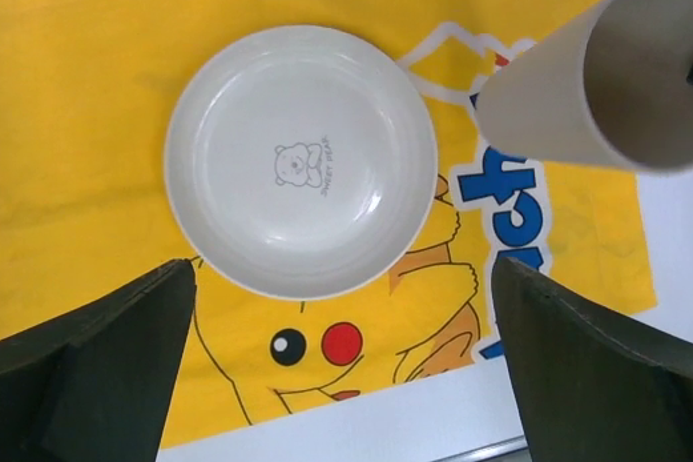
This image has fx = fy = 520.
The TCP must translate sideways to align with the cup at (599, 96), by 155 mm to the right.
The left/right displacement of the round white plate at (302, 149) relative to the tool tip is 30 mm to the left.
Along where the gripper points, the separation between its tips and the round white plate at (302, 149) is 207 mm.
